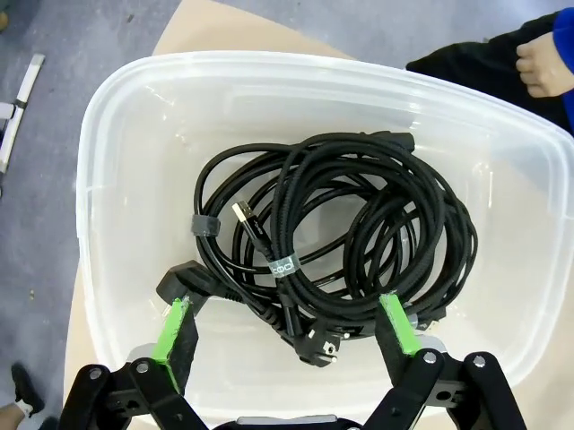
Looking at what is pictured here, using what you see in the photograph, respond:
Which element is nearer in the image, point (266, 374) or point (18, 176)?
point (266, 374)

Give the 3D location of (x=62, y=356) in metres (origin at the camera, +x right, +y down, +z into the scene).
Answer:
(-1.043, 0.631, 1.166)

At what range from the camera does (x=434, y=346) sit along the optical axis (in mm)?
102

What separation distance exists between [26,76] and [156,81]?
136.8 centimetres

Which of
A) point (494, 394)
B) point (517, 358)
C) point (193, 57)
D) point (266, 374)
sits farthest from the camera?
point (266, 374)

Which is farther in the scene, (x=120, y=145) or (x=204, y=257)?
(x=204, y=257)

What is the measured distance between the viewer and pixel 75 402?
71mm

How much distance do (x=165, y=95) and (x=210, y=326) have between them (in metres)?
0.203

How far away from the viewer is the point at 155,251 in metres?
0.245

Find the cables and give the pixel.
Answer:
(333,236)

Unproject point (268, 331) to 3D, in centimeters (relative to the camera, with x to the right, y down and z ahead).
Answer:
(-1.6, 10.2, 28.8)

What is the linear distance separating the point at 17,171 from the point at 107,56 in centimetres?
60.6

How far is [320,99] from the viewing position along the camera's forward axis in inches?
7.18

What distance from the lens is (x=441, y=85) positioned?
14.9cm

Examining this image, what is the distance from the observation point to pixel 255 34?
0.781 ft

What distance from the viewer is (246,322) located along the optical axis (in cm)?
28.3

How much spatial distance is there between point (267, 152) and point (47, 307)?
1438mm

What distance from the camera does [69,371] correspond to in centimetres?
27.5
